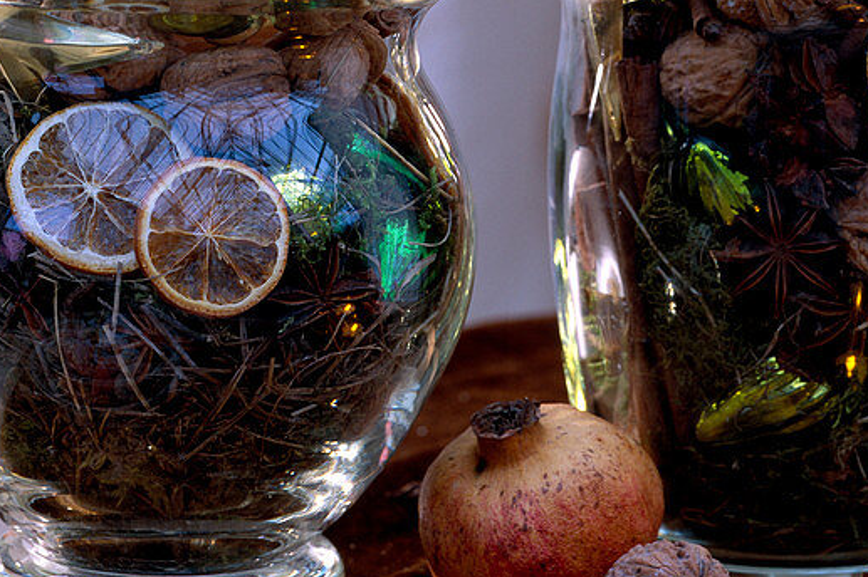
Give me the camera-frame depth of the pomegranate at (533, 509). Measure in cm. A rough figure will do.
116 cm
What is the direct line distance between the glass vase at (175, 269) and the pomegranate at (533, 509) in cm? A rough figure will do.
14 cm
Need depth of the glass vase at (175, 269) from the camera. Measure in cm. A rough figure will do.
112 cm
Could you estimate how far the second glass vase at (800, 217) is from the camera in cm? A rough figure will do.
117 cm
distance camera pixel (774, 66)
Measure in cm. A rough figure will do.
117 cm
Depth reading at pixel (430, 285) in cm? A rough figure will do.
118 cm
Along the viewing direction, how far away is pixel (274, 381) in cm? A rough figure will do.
113 cm
